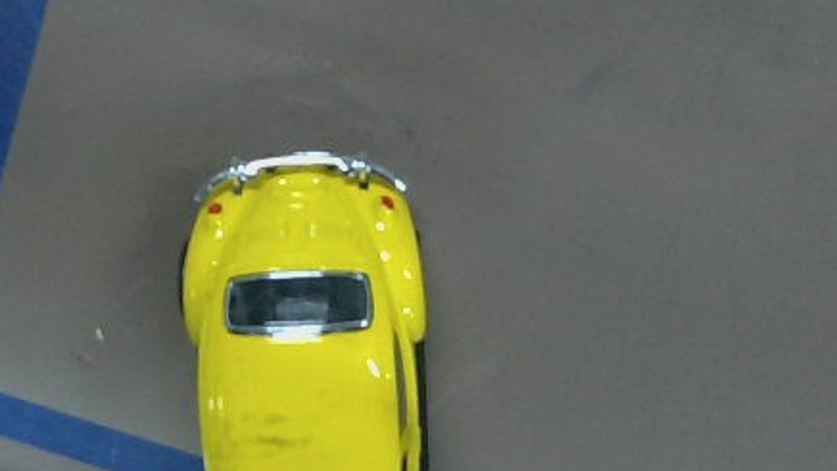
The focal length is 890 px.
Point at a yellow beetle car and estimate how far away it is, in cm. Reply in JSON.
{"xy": [302, 289], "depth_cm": 15.9}
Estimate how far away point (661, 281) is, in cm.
18.5
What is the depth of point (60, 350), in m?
0.193
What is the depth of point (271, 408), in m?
0.156
